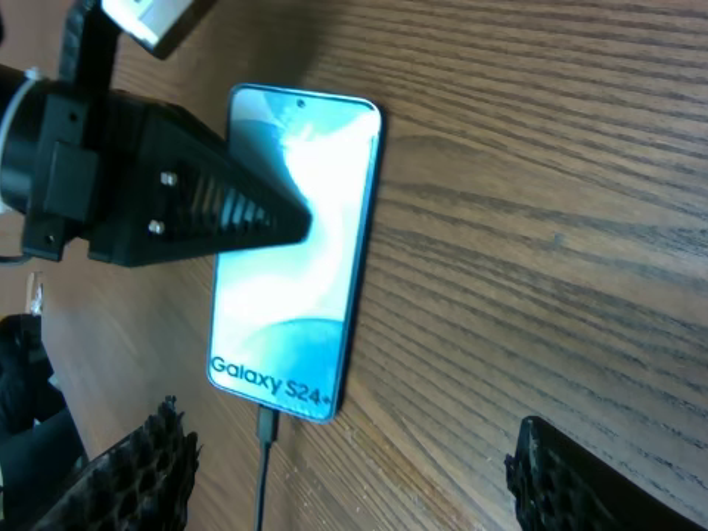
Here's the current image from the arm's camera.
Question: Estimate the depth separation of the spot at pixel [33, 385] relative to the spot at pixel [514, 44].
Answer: Around 191.8 centimeters, I think.

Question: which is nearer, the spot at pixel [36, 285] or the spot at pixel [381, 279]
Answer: Closer: the spot at pixel [381, 279]

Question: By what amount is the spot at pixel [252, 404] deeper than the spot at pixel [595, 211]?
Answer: The gap is 16.4 centimeters.

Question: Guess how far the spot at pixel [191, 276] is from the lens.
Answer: Approximately 36.8 centimeters.

